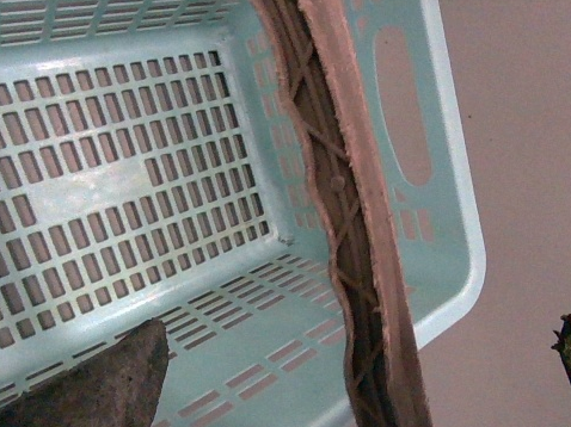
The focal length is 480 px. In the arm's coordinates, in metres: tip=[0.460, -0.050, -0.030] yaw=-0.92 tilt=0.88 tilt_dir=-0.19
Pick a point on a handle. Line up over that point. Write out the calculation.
Handle: at (348, 239)
Going straight down, the gripper lands at: (339, 313)
Gap right in the image ≈ -0.001 m
Gap up in the image ≈ 0.017 m
Image right, in the arm's axes = (cos(yaw), sin(yaw)) = (cos(-0.92), sin(-0.92)) = (0.606, -0.796)
Image up, in the arm's axes = (-sin(yaw), cos(yaw)) = (0.796, 0.606)
Move = gap right · image right + gap up · image up = -0.001 · (0.606, -0.796) + 0.017 · (0.796, 0.606) = (0.013, 0.011) m
Goal = tip + move = (0.460, -0.050) + (0.013, 0.011) = (0.473, -0.039) m
Distance to move = √(0.013² + 0.011²) = 0.017 m
Lined up before the move (within 0.02 m)? 0.017 < 0.02, so yes
